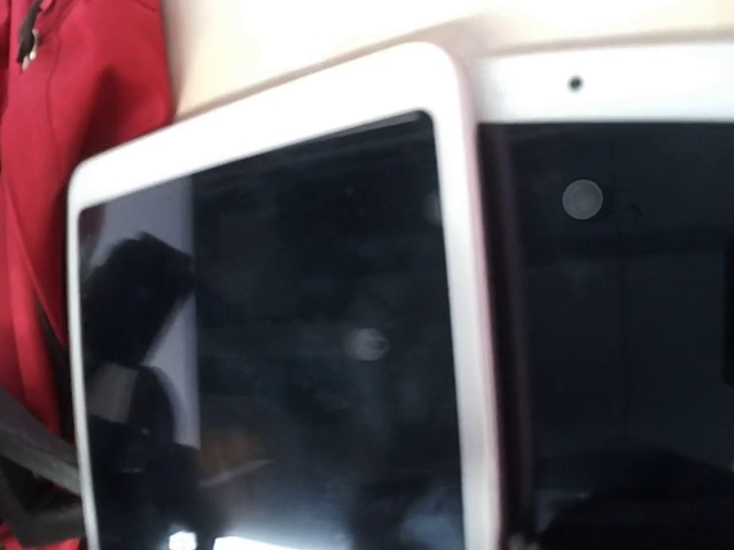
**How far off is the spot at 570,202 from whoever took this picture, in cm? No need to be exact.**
roughly 9 centimeters

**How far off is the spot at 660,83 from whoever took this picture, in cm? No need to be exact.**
roughly 8 centimeters

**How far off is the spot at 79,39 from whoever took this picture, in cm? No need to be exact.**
roughly 15 centimeters

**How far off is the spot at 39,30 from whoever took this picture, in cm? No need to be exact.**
roughly 16 centimeters

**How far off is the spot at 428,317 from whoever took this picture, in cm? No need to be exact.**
roughly 10 centimeters

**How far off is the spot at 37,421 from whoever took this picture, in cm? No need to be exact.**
roughly 17 centimeters

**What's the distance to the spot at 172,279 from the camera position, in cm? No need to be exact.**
roughly 14 centimeters

